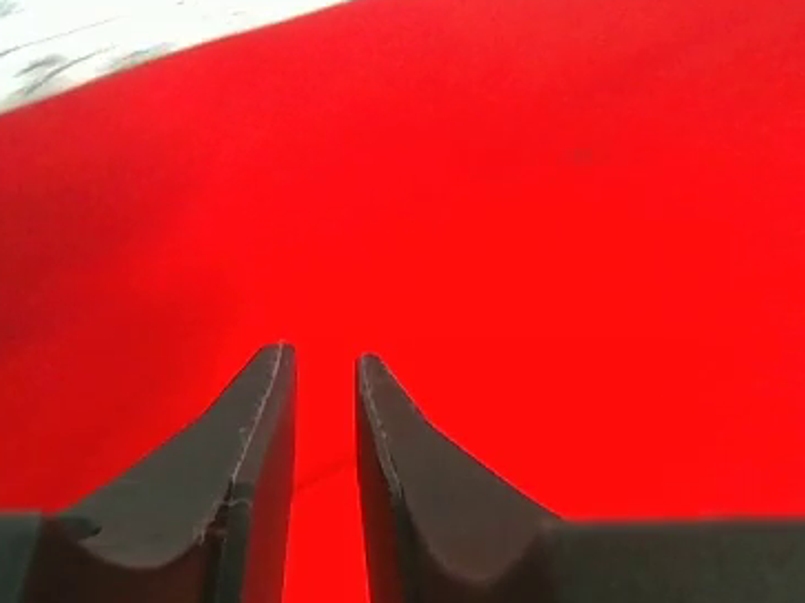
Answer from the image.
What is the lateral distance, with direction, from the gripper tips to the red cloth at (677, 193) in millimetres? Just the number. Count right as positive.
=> 95
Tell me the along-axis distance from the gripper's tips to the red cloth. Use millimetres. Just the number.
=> 82
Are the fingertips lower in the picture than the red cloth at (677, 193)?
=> yes
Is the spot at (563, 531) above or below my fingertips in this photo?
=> below
